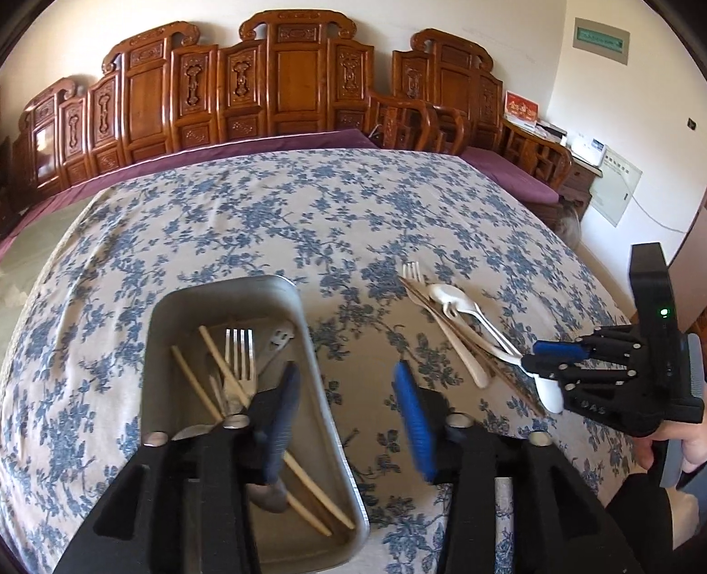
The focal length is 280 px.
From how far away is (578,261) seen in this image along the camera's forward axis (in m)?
0.414

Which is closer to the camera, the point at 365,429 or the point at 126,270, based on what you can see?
the point at 365,429

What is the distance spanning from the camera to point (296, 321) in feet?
0.811

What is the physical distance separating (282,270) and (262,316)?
7.5cm

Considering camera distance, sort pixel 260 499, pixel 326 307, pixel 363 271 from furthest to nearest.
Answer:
pixel 363 271
pixel 326 307
pixel 260 499

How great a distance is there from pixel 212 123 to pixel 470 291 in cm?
123.8

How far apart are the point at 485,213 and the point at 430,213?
0.129 metres

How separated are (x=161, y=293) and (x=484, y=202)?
0.569m

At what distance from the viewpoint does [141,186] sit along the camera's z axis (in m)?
0.457

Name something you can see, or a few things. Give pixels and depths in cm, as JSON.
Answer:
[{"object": "steel fork", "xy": [240, 357], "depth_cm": 20.3}, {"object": "grey metal tray", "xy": [317, 375], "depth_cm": 16.6}]

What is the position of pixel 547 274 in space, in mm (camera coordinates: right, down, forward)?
(303, -23, 363)

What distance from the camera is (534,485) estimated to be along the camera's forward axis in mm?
45

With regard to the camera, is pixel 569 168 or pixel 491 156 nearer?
pixel 569 168

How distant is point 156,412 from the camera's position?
0.142 meters

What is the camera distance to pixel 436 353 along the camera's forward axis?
248 mm

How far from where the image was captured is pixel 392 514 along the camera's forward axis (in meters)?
0.145

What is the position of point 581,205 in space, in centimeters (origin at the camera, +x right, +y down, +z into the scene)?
(147.0, -54.4, 130.4)

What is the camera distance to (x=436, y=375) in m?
0.231
